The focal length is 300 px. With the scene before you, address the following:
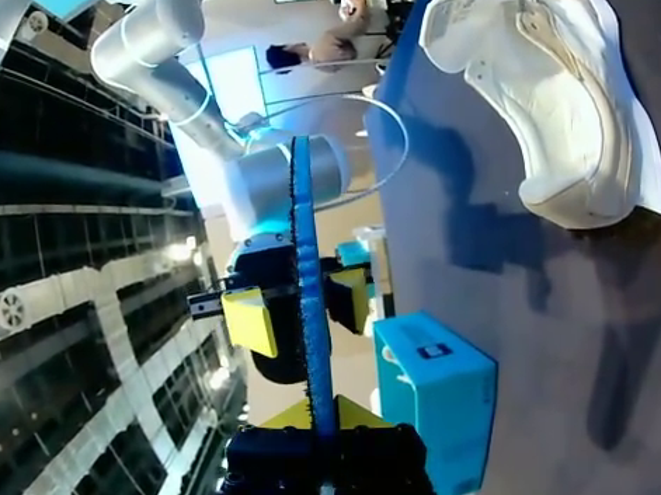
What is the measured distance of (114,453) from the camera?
2906 millimetres

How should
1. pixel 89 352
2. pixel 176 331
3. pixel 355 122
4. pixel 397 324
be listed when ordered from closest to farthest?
pixel 397 324 < pixel 355 122 < pixel 89 352 < pixel 176 331

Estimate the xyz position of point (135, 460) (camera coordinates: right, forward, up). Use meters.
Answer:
(-3.384, 3.247, -3.515)

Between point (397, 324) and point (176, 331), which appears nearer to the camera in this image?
point (397, 324)

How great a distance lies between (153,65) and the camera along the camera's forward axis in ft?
1.133

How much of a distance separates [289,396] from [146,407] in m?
3.726

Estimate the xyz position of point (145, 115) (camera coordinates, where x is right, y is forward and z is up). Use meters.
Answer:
(-3.944, 5.072, 2.998)

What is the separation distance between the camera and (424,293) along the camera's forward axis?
2.328ft

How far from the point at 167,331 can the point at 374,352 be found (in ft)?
15.388

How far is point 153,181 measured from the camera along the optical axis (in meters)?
5.629

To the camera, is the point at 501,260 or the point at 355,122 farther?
the point at 355,122

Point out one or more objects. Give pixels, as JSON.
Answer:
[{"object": "insole", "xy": [305, 262]}]

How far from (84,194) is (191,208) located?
3053 millimetres

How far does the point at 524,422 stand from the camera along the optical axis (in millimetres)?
293

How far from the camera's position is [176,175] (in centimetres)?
614.4

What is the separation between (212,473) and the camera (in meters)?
4.864

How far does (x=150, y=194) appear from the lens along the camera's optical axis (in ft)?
18.083

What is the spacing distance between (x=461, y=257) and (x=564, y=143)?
0.343 meters
